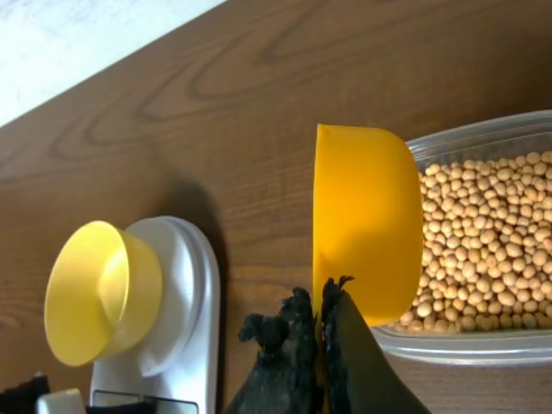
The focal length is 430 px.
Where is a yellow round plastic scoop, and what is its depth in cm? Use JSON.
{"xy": [368, 200], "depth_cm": 11.6}
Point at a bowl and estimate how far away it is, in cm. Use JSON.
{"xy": [105, 281], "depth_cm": 40.8}
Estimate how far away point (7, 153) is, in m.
0.718
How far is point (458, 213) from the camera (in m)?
0.242
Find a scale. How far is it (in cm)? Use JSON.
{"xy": [162, 372], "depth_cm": 36.3}
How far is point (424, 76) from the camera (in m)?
0.341
